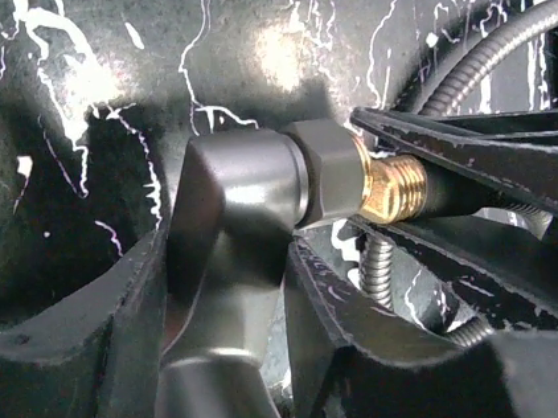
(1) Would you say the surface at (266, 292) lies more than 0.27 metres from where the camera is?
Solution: no
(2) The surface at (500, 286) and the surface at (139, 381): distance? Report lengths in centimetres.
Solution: 10 centimetres
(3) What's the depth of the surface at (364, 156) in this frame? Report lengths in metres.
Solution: 0.14 metres
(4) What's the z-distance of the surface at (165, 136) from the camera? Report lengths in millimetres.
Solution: 192 millimetres
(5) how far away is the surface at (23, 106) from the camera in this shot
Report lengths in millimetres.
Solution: 164 millimetres
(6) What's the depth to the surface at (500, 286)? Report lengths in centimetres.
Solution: 15 centimetres
